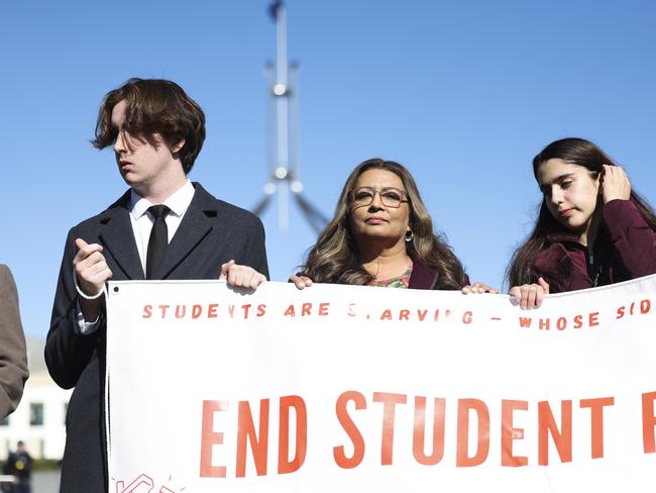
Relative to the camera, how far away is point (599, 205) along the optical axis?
17.9ft

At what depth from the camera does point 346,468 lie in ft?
15.9

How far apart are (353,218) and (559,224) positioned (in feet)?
3.41

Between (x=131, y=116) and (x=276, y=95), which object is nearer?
(x=131, y=116)

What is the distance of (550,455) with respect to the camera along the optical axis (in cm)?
491

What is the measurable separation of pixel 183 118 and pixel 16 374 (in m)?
1.42

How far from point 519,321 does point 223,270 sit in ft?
4.46

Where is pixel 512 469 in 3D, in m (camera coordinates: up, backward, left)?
(-0.98, -4.90, -0.81)

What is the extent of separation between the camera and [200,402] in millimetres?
4922

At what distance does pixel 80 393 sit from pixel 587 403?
88.7 inches

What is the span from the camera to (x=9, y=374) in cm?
434

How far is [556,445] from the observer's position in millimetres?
4934

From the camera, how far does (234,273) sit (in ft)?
16.2

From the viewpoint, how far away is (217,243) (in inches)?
200

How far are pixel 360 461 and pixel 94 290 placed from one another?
4.51 feet

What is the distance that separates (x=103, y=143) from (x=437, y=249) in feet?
5.83

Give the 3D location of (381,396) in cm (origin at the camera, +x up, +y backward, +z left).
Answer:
(-67, -495, -24)

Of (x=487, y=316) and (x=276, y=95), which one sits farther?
(x=276, y=95)

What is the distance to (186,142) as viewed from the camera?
5.21 meters

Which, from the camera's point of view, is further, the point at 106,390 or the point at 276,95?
the point at 276,95

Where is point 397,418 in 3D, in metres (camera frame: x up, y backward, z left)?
(-0.77, -4.94, -0.31)
